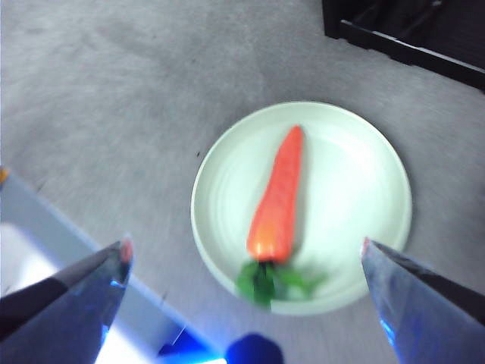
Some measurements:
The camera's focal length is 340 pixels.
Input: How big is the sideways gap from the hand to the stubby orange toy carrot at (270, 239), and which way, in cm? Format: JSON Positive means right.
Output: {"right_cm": 1.9}
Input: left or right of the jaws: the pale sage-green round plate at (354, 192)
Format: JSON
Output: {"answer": "right"}
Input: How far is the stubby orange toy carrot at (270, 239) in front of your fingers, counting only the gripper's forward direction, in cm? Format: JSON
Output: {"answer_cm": 14.1}
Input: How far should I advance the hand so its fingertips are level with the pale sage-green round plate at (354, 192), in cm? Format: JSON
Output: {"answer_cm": 18.0}
